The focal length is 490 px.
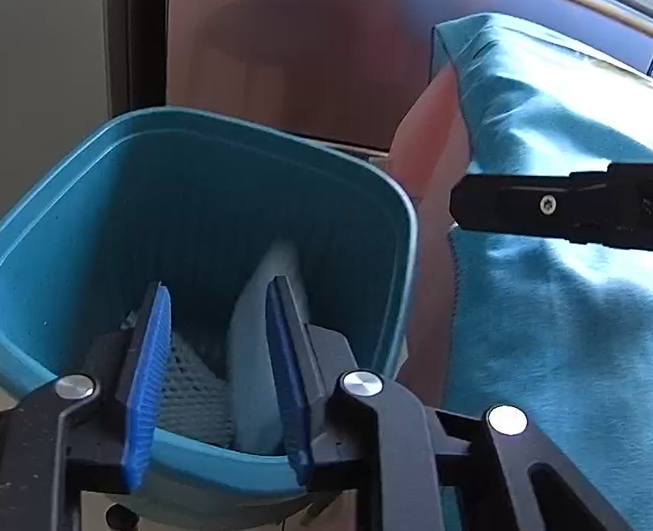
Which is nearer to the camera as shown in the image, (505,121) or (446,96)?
(505,121)

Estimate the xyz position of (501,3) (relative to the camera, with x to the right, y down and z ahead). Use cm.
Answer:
(24.3, -31.3, 53.0)

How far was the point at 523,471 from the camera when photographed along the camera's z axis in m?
0.069

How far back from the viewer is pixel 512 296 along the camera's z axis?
17.2 cm

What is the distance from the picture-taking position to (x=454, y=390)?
167mm

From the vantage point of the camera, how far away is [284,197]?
0.975 ft

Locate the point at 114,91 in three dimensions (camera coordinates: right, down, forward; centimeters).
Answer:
(-26.2, -21.5, 53.6)

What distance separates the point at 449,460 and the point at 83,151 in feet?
0.794

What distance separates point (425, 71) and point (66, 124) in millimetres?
487

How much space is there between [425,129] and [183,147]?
255 mm

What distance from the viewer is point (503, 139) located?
0.803 ft

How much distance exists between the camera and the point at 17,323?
0.701 feet

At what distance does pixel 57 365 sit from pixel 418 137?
0.376 metres

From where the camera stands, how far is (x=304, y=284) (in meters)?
0.331

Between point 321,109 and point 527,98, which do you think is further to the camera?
point 321,109

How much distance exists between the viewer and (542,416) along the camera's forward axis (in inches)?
5.38

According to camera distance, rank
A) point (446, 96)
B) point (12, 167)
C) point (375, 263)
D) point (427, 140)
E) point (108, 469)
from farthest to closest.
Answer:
point (12, 167)
point (427, 140)
point (446, 96)
point (375, 263)
point (108, 469)

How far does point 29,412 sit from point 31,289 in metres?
0.190

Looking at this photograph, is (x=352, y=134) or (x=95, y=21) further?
(x=352, y=134)

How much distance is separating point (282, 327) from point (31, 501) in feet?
0.209

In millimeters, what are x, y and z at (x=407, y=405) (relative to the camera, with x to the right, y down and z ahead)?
(15, 25, 82)

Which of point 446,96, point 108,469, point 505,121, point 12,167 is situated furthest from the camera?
point 12,167

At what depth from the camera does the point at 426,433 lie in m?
0.076
